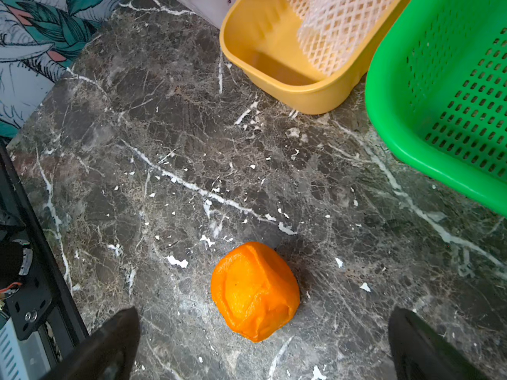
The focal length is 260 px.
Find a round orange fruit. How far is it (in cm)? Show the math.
Location: (255, 296)
Opposite edges: (222, 314), (287, 265)
Span in the image = √((287 - 222)² + (314 - 265)²) = 81 px
True span ≈ 6.5 cm
Distance = focal length × true span / span in the image = 260 × 6.5 / 81 = 20.9 cm
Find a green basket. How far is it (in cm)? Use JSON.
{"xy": [500, 100], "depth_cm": 22.6}
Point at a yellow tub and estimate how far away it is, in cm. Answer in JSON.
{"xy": [261, 24], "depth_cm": 33.1}
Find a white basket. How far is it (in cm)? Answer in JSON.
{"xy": [209, 4], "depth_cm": 31.8}
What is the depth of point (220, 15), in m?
0.341
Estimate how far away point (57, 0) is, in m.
0.503
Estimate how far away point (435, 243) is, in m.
0.218
